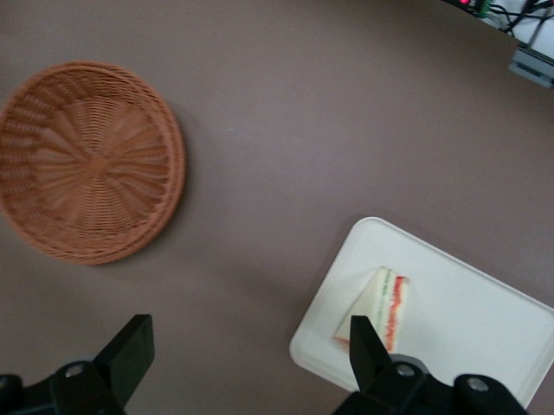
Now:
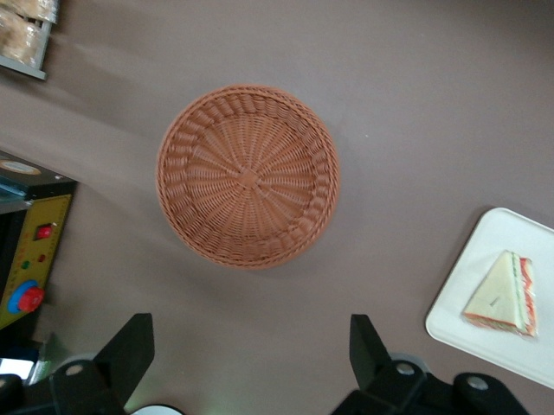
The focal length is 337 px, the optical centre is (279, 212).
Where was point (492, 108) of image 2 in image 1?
[364, 109]
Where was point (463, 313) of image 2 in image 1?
[334, 337]
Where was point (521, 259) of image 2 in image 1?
[397, 278]
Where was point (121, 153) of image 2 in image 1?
out of view
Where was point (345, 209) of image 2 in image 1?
[204, 208]
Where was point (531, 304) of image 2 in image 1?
[394, 327]
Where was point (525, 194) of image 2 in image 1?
[401, 204]
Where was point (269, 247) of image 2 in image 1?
[112, 241]
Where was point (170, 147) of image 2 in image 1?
[9, 121]
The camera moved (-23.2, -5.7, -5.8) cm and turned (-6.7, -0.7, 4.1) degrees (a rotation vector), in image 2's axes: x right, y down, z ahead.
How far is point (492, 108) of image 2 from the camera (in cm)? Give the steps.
Same point in image 1: (364, 109)
Lens distortion: small
Corrected for the turn = (364, 109) rotated by (6.7, 0.7, -4.1) degrees = (363, 57)
Disparity in x = 363 - 492 = -129 px
Pixels from centre = 363 - 279 = 84 px
Depth = (focal length * move right - pixels from centre * move ahead) / disparity = (337 * (-23.2) - 84 * (-5.8)) / (-129) = (-7818.4 - (-487.2)) / (-129) = -7331.2 / (-129) = 56.8 cm
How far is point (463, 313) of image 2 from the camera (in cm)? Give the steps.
Same point in image 1: (334, 337)
Lens distortion: small
Corrected for the turn = (334, 337) rotated by (6.7, 0.7, -4.1) degrees = (343, 290)
Disparity in x = 343 - 463 = -120 px
Pixels from centre = 343 - 279 = 64 px
Depth = (focal length * move right - pixels from centre * move ahead) / disparity = (337 * (-23.2) - 64 * (-5.8)) / (-120) = (-7818.4 - (-371.2)) / (-120) = -7447.2 / (-120) = 62.1 cm
